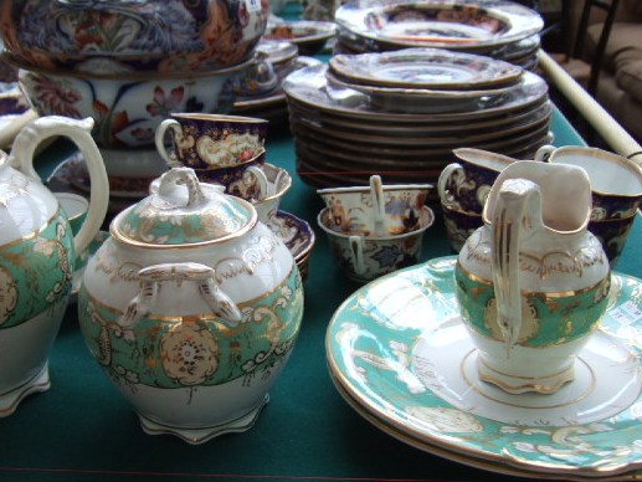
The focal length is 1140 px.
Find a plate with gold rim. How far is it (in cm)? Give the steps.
Pixel: (426, 70)
Edge pixels: (332, 67), (520, 72)
Apparent size = √((520 - 332)² + (72 - 67)²) = 188 px
Actual size ≈ 17.6 cm
Depth = focal length × actual size / apparent size = 1140 × 17.6 / 188 = 106.7 cm
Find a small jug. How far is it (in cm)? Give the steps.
Pixel: (532, 278)
Edge pixels: (522, 390), (544, 164)
Apparent size = √((544 - 522)² + (390 - 164)²) = 227 px
Actual size ≈ 13.4 cm
Depth = focal length × actual size / apparent size = 1140 × 13.4 / 227 = 67.3 cm
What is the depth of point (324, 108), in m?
0.98
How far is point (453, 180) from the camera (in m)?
0.89
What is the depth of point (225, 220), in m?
0.66
